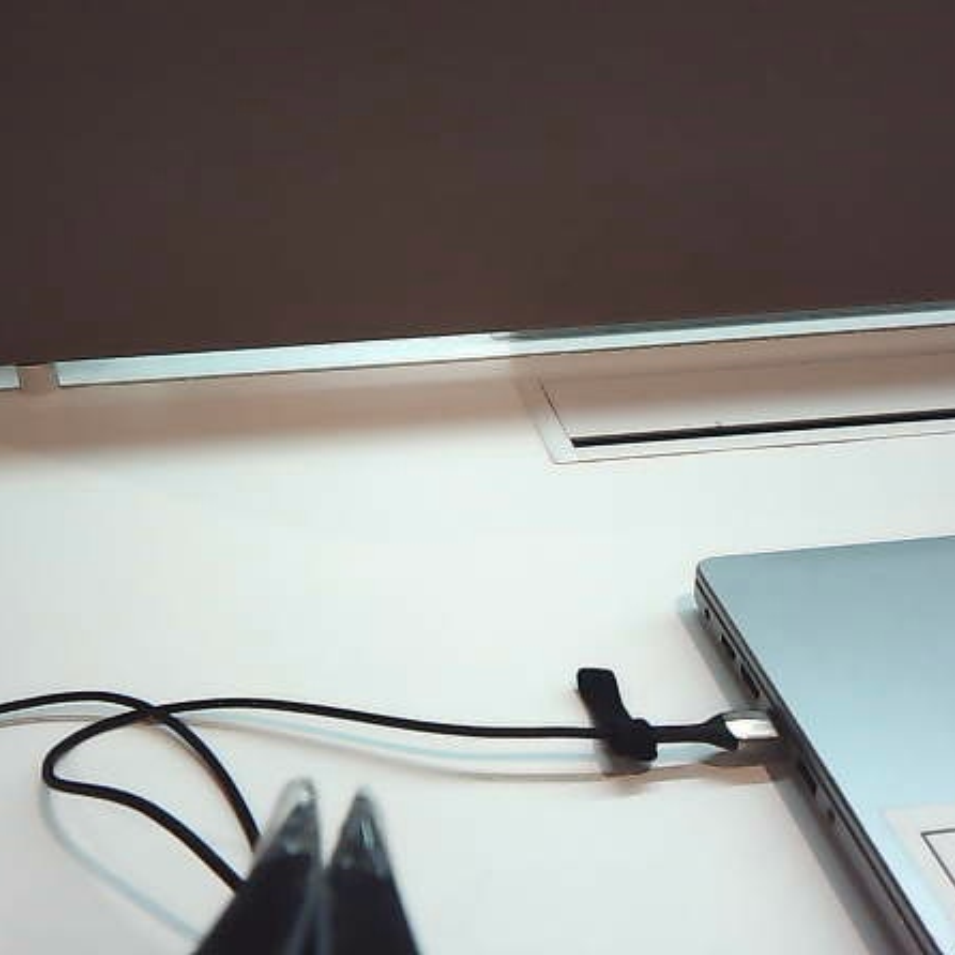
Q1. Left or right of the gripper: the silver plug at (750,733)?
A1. Right.

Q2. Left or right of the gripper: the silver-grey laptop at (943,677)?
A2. Right.

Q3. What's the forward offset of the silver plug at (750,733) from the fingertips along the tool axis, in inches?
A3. 6.5 inches.

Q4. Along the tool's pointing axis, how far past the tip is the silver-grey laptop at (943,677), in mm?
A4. 181 millimetres.

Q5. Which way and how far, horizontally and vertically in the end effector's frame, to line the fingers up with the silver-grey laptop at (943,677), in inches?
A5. Right by 7.0 inches / down by 5.7 inches.

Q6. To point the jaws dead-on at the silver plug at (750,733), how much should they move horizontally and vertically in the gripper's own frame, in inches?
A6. Right by 4.4 inches / down by 6.0 inches.

